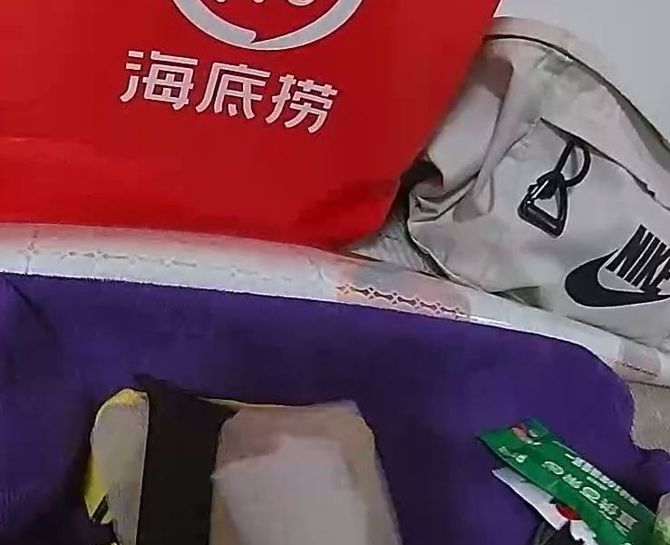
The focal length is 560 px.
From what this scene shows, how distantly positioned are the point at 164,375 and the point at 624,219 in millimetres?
315

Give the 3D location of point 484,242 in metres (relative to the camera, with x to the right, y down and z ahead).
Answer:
(0.095, -0.023, 0.346)

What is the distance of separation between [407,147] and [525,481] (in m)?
0.179

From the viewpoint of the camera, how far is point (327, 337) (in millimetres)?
240

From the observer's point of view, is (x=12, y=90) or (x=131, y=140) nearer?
(x=12, y=90)

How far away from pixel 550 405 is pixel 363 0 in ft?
0.764

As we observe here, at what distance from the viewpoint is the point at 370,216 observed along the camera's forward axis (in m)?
0.329

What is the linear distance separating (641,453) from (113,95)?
0.331 meters

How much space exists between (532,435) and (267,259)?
169 mm

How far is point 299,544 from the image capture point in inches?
4.85

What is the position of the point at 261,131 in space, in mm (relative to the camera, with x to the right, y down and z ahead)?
(-31, -69, 263)

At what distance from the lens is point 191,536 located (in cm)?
11.5

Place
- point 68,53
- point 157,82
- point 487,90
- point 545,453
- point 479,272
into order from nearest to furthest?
1. point 68,53
2. point 157,82
3. point 545,453
4. point 487,90
5. point 479,272

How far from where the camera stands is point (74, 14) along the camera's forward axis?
0.646 ft

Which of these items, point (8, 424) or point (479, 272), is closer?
point (8, 424)

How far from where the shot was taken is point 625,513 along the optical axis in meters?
0.231

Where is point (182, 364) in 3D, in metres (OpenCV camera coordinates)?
(-0.059, 0.035, 0.207)

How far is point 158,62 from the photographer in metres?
0.224

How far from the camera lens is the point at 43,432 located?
142mm

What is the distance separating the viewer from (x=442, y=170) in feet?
1.096

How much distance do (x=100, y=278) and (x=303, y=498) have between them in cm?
11.6

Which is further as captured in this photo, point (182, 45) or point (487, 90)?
point (487, 90)

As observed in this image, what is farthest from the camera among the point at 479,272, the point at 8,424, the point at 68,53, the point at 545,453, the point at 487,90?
the point at 479,272
